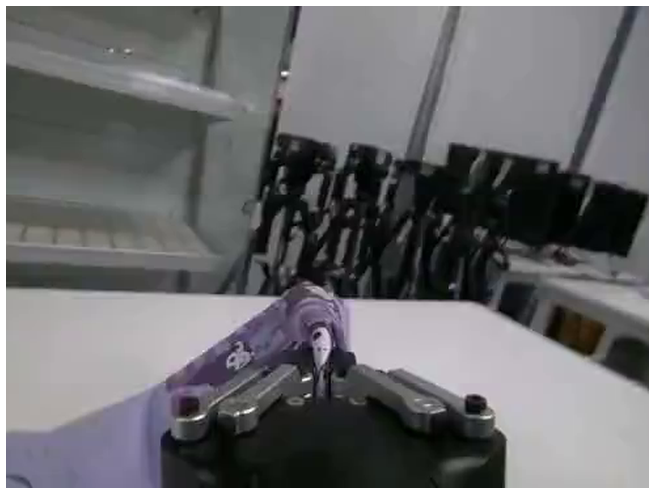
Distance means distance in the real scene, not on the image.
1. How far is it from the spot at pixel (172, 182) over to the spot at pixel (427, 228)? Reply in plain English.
I'd say 3.0 ft.
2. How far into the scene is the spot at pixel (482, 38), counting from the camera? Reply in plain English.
Somewhere near 6.7 ft.
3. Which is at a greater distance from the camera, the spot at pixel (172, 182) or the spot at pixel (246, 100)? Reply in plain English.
Looks like the spot at pixel (172, 182).
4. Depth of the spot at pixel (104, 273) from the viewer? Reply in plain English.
The depth is 3.9 ft.
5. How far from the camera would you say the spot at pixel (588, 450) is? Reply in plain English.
Maybe 1.6 ft.
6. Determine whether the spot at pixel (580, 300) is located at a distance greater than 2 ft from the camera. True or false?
True
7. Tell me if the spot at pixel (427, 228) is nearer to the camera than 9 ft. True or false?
True
